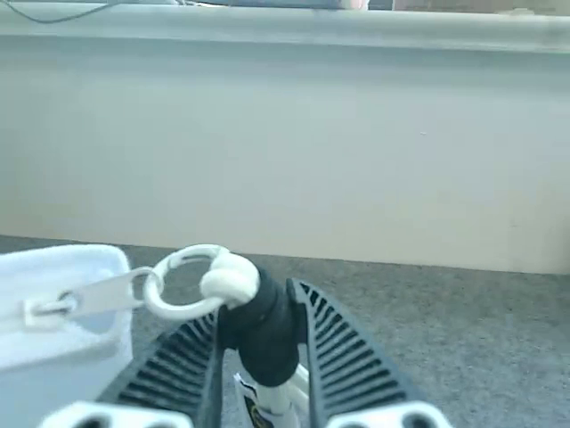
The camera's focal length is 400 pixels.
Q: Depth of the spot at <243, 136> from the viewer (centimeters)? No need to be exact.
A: About 47 cm from the camera.
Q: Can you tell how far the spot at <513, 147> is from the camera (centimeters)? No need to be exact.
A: Around 48 cm.
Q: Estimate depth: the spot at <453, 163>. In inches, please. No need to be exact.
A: Roughly 19 in.
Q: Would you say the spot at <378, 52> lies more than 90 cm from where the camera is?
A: No.
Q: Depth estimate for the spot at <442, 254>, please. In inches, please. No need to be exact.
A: I'd estimate 21 in.
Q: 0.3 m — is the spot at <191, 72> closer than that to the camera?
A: No.
